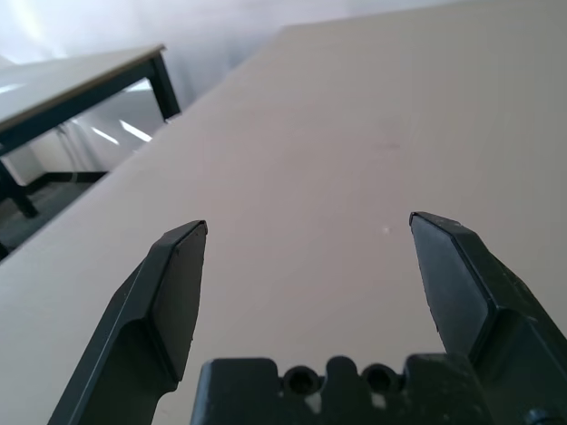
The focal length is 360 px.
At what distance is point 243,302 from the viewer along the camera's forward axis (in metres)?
0.201

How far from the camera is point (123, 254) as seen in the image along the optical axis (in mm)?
256

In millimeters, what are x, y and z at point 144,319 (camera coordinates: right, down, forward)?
(-29, 23, 76)

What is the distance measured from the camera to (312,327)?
0.180m

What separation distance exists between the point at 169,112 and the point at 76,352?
1147 mm

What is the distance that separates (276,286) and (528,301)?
0.478 feet

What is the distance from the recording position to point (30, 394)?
175 mm

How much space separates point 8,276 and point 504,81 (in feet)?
1.697

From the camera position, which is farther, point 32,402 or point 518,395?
point 32,402

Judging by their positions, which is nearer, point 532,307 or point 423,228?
point 532,307

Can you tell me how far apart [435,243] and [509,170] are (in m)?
0.205

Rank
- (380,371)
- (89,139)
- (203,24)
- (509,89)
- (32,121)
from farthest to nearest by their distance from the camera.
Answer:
(89,139) → (203,24) → (32,121) → (509,89) → (380,371)

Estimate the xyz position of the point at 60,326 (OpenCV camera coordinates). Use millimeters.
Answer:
(-131, 67, 209)

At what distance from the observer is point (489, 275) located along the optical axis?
0.266 feet

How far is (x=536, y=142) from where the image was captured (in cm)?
29.1

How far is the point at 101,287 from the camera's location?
9.07 inches

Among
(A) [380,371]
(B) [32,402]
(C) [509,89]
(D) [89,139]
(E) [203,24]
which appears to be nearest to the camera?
(A) [380,371]

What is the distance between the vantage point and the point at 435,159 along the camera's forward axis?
29.2 centimetres

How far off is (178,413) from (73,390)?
10.9cm

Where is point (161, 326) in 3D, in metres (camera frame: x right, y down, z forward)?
(-0.027, 0.026, 0.081)

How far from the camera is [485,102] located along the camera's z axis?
1.209 ft

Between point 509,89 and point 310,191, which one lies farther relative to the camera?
point 509,89

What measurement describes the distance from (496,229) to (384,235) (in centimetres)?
6.7
